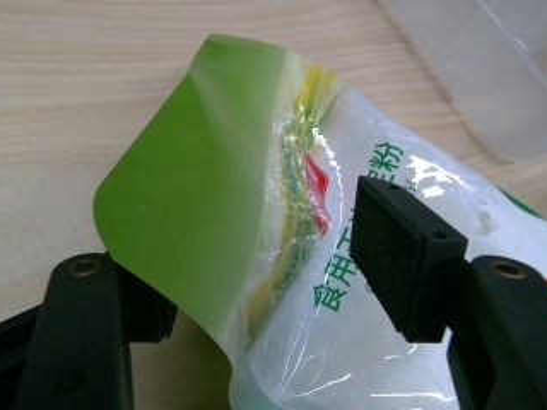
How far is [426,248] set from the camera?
0.247 ft

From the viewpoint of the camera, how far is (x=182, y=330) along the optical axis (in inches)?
5.11

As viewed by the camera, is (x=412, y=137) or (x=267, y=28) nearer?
(x=412, y=137)

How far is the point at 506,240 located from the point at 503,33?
14.2 centimetres

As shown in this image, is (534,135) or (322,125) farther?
(534,135)

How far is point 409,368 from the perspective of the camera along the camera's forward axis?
122 millimetres

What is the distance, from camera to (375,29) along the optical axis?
263 millimetres

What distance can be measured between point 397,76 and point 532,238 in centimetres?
14.9

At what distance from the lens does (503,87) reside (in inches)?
8.79

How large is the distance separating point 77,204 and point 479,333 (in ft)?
0.426

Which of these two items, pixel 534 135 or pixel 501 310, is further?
pixel 534 135

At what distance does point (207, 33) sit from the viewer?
19.9 cm

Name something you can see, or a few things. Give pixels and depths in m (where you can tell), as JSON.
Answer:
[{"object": "clear plastic box", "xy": [508, 77]}, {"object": "snack bag", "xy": [245, 214]}, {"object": "wooden table", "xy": [14, 128], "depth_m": 0.136}]

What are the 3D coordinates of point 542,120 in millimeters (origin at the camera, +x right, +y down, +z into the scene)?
(147, -47, 213)

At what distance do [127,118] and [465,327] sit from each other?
145 millimetres

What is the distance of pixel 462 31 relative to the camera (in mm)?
233

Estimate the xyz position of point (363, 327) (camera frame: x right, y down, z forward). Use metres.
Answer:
(0.030, 0.041, 0.126)

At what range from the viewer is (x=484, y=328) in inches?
2.61
